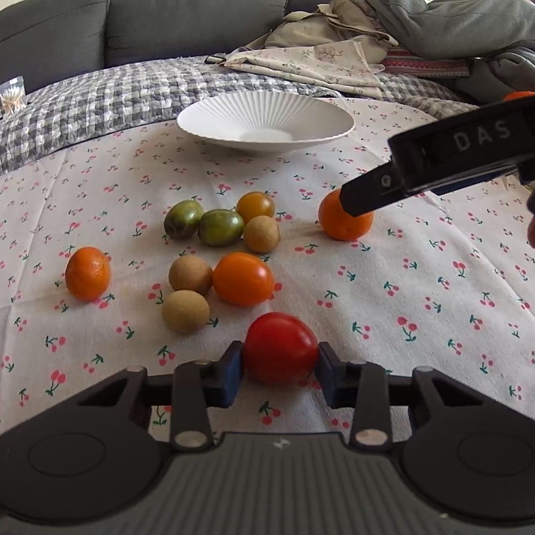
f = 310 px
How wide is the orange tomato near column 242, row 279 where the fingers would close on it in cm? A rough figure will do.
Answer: 4 cm.
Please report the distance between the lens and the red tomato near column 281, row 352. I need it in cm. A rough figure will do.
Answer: 13 cm.
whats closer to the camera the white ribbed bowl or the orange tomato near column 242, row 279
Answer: The orange tomato.
